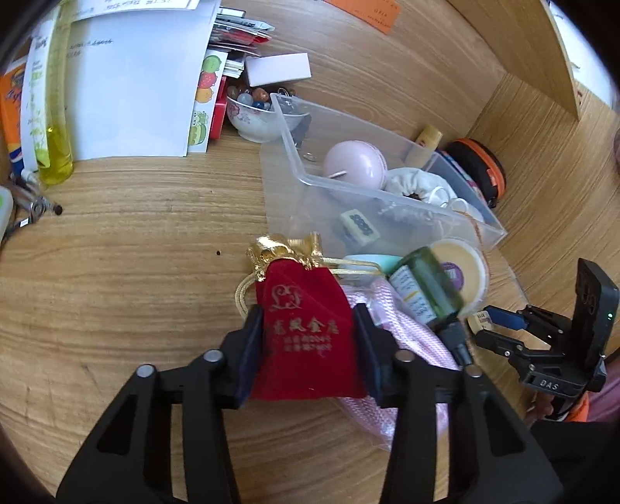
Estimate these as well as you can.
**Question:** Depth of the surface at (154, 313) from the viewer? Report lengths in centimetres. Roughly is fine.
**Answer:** 11 centimetres

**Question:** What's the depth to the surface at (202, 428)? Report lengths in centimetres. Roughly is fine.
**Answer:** 4 centimetres

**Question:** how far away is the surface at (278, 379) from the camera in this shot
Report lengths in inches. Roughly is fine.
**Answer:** 3 inches

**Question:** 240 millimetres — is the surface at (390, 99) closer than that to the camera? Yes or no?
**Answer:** no

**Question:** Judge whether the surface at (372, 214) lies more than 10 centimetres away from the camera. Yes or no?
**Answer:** yes

